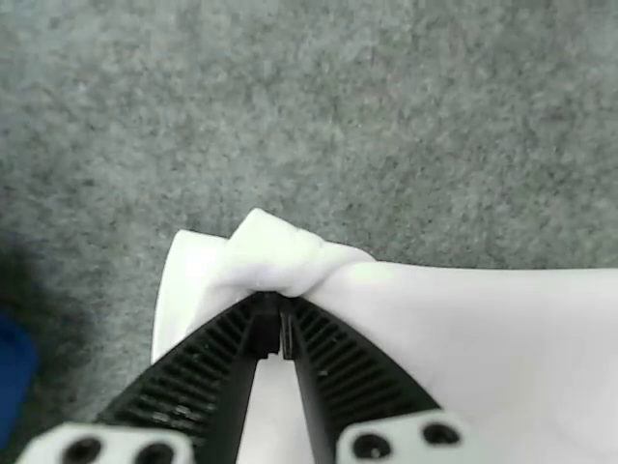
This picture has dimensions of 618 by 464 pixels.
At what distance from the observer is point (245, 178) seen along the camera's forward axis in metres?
0.114

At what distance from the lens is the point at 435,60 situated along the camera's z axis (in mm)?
111

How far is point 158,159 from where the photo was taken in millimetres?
112

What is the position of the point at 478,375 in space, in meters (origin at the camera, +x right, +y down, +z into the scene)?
(0.051, 0.042, 0.126)

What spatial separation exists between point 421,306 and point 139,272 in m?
0.078

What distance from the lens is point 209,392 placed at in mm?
87

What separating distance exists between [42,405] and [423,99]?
0.438 ft

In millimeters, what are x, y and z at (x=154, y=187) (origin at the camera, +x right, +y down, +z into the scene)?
(-37, -11, 113)

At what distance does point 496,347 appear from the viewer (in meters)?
0.126

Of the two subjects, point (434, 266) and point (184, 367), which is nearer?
point (184, 367)

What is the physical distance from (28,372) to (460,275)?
0.112 metres

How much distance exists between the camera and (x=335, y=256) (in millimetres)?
118

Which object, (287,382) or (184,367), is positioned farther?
(287,382)

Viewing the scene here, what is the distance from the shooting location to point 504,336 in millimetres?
126

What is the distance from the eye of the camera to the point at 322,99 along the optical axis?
111 millimetres

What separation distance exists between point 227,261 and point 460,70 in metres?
0.077

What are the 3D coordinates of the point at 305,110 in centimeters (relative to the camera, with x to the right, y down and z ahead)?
(0.2, -3.0, 11.2)

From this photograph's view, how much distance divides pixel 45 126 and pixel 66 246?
3.0cm

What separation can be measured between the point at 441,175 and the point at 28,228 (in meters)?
0.108

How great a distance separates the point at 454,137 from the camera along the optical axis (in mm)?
115
